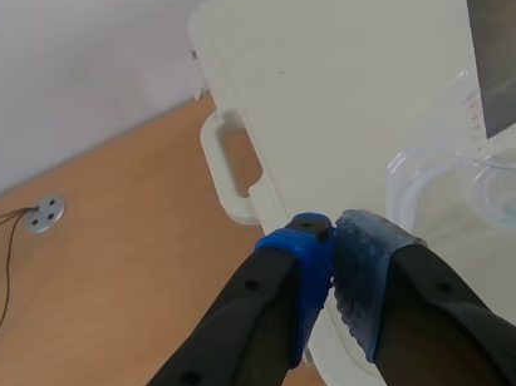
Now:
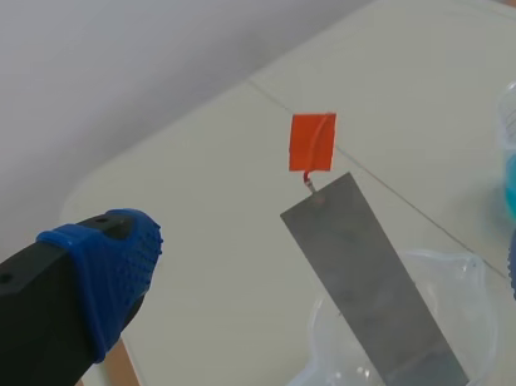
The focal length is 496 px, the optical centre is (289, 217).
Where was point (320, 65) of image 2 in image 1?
out of view
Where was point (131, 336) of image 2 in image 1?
[253, 125]
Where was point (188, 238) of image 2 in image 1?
[311, 52]
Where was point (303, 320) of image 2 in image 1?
[414, 128]
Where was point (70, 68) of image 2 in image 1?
out of view
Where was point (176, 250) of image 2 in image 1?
[298, 61]
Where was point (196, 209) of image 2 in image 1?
[320, 28]
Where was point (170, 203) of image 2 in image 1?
[294, 21]
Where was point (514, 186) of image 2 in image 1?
out of view
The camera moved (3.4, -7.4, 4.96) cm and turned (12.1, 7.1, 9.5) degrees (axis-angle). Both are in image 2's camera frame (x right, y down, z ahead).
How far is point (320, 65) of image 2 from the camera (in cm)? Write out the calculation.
Match in image 1: out of view, so can't triangulate
Depth ~ 57.9 cm
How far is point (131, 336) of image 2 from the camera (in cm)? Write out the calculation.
Match in image 1: (253, 125)
Lens distortion: small
Without the rotation = (253, 125) rotated by (-12.1, -7.1, -9.5) degrees = (185, 242)
Parallax in y = 242 - 336 = -94 px
Pixels from centre = 242 - 217 = 25 px
Depth = (focal length * move down - pixels from centre * move ahead) / parallax = (496 * (-7.4) - 25 * 4.96) / (-94) = (-3670.4 - 124) / (-94) = -3794.4 / (-94) = 40.4 cm
